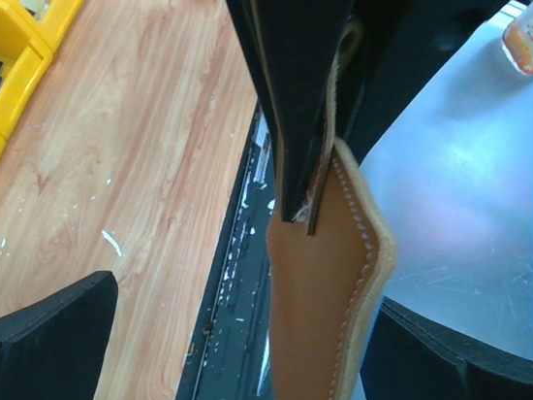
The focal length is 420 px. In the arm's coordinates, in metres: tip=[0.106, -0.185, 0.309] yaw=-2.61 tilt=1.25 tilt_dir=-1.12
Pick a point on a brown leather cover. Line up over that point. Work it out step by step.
Brown leather cover: pixel (331, 266)
Spot straight below the gripper: (157, 357)
Offset right in the image ≈ 0.010 m
Offset up in the image ≈ -0.008 m (as if seen from straight overhead; perspective puts the point's pixel above the landing spot)
Image right, in the arm's axes = (cos(yaw), sin(yaw)) = (cos(-2.61), sin(-2.61)) = (-0.862, -0.507)
Image up, in the arm's axes = (-sin(yaw), cos(yaw)) = (0.507, -0.862)
Move = offset right * image right + offset up * image up = 0.010 * (-0.862, -0.507) + (-0.008) * (0.507, -0.862) = (-0.013, 0.002) m
New position = tip + move = (0.106, -0.185) + (-0.013, 0.002) = (0.093, -0.183) m
Length of the move = sqrt((-0.013)^2 + 0.002^2) = 0.013 m
Lined up already (within 0.02 m)? 0.013 < 0.02, so yes
